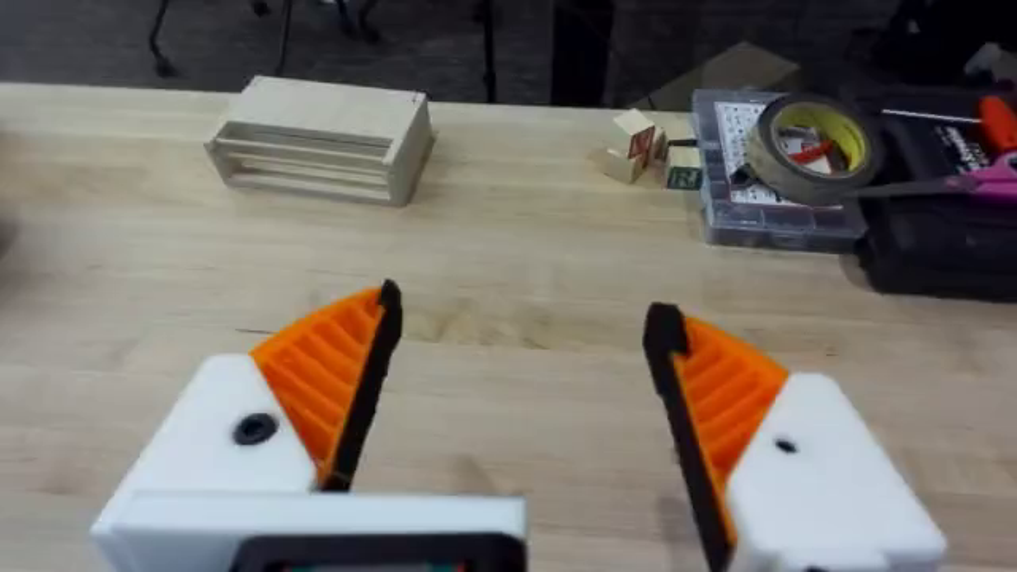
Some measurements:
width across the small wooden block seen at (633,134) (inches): 1.5
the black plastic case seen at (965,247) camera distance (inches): 17.6
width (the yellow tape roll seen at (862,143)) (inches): 4.1
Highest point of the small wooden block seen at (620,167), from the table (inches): 1.0
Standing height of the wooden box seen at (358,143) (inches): 2.1
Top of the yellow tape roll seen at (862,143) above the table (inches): 3.1
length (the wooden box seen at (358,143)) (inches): 7.8
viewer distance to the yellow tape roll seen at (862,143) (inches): 19.9
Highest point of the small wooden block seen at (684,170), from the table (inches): 1.2
